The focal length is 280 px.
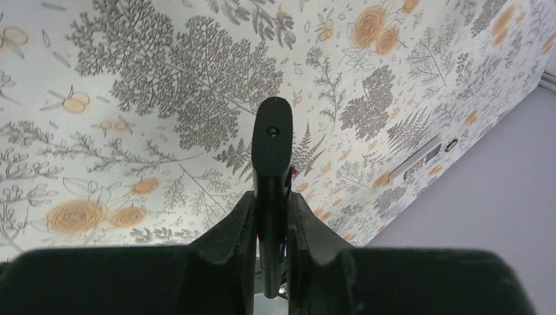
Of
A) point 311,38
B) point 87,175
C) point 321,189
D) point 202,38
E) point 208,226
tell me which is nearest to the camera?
point 202,38

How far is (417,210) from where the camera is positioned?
2.869ft

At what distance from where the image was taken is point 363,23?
0.847ft

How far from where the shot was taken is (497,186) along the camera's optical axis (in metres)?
0.784

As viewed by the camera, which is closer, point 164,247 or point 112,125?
point 164,247

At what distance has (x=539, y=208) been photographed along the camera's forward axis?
726 mm

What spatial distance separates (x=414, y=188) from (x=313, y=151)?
0.526 metres

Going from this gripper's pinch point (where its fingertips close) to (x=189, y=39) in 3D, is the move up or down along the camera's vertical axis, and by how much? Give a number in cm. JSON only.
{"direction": "up", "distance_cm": 9.8}

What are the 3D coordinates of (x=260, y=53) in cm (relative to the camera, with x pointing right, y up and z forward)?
(-1.5, 8.3, 21.9)

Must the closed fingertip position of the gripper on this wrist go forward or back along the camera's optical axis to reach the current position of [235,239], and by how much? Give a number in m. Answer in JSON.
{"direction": "back", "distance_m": 0.069}

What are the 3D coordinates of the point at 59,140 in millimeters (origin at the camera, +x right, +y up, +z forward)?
(-142, 13, 180)

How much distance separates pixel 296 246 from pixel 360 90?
0.928ft

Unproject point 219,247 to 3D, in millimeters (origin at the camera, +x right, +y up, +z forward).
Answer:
(-16, -23, 73)

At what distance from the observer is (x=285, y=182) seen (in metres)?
0.100

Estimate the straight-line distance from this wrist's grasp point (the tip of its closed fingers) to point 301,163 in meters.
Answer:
0.212

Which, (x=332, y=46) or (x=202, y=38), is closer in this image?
(x=202, y=38)

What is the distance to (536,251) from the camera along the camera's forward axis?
2.324ft

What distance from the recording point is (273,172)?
0.094 m

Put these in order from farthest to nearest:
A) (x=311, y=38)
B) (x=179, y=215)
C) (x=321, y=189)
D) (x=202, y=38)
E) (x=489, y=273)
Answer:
(x=321, y=189)
(x=179, y=215)
(x=311, y=38)
(x=202, y=38)
(x=489, y=273)

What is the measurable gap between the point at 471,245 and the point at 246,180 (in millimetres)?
767

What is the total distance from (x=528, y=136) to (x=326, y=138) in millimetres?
764

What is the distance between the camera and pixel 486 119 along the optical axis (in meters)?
0.719

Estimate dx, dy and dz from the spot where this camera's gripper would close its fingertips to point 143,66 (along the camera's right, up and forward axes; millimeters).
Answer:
(-84, 79, 29)

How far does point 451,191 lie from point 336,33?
781 mm

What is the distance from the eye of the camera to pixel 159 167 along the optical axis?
239mm

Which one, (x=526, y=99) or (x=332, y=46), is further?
(x=526, y=99)

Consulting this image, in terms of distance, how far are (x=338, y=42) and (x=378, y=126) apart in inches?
7.36
